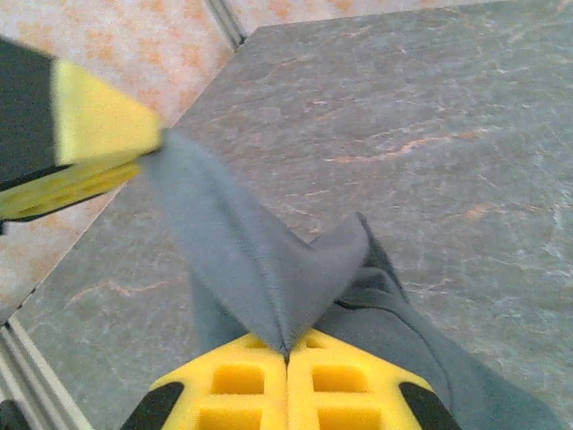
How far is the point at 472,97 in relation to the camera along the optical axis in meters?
0.399

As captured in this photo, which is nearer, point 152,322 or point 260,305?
point 260,305

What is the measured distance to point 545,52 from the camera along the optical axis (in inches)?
15.45

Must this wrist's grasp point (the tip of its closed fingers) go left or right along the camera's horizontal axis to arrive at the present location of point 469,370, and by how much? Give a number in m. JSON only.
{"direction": "right", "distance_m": 0.121}

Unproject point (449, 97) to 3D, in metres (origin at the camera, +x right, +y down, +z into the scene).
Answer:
(0.190, -0.137, 0.414)

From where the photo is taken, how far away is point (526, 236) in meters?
0.291

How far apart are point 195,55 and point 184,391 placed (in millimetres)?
803

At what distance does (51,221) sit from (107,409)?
38.9cm

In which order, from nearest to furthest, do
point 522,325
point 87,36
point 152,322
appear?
1. point 522,325
2. point 152,322
3. point 87,36

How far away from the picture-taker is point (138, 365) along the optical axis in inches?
15.02

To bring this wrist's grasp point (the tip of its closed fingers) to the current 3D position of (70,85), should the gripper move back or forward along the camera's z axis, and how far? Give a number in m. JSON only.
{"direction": "forward", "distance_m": 0.021}

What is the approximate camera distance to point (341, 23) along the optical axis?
61.5 centimetres

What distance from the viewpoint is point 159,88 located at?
70.6cm

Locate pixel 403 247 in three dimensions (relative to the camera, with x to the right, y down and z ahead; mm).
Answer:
(107, 34, 331)

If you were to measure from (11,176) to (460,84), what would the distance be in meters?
0.449

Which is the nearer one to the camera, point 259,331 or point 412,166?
point 259,331

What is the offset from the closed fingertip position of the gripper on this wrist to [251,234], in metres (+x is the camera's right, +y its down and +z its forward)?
(-0.011, -0.029, 0.005)

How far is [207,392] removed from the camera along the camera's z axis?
0.061m

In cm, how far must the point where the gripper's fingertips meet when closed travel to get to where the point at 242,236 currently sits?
3.2

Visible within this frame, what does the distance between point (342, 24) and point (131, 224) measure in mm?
491

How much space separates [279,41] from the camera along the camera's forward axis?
673 mm

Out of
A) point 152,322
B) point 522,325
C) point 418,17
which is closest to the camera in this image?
point 522,325

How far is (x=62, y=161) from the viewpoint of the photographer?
11.0 cm

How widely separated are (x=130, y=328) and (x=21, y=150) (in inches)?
14.41

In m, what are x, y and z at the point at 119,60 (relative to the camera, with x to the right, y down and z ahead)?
(-0.313, -0.278, 0.636)

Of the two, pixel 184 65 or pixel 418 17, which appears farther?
pixel 184 65

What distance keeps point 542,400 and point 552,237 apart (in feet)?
0.413
